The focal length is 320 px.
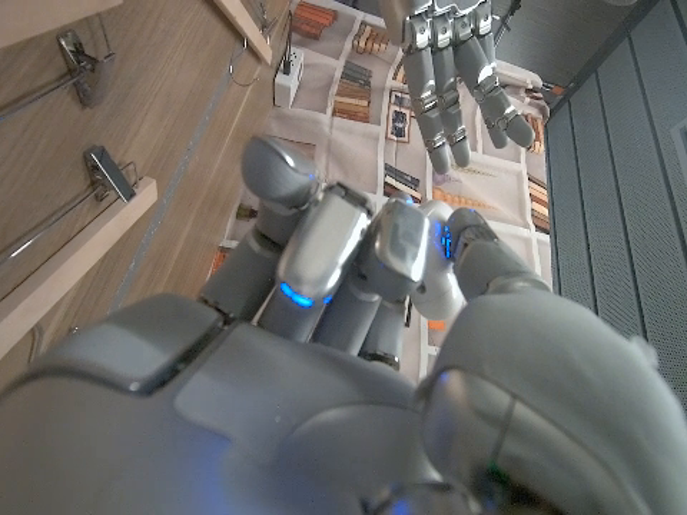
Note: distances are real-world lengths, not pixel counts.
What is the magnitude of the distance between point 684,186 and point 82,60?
1807 mm

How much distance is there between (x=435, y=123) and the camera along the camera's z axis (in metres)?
0.27

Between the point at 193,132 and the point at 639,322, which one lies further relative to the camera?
the point at 639,322

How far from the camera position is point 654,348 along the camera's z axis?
1145 millimetres

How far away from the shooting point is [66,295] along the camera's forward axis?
30.7 centimetres

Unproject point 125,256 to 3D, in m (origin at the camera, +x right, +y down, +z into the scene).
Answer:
(-0.255, 0.000, 0.383)

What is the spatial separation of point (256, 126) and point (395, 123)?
38.7cm

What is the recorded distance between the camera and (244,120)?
680 mm

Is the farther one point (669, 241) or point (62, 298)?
point (669, 241)

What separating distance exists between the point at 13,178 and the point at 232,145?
1.453 feet

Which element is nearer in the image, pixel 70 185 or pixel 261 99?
pixel 70 185

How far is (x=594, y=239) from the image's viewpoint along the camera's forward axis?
1.54 meters

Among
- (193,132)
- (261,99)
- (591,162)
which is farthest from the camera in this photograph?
(591,162)

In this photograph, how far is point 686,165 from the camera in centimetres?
121.9

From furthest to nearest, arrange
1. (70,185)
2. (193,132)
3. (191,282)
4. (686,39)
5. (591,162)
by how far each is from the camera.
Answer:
(591,162) → (686,39) → (191,282) → (193,132) → (70,185)

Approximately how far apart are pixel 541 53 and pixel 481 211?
1586mm

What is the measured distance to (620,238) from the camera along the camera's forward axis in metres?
1.41

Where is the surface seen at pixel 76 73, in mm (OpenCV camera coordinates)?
(-208, -132, 261)

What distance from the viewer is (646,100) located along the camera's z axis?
58.06 inches

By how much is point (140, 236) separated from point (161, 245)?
2.19 inches

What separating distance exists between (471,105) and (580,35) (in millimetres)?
1344

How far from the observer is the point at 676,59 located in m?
1.38

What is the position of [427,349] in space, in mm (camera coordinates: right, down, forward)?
(190, 193, 706)
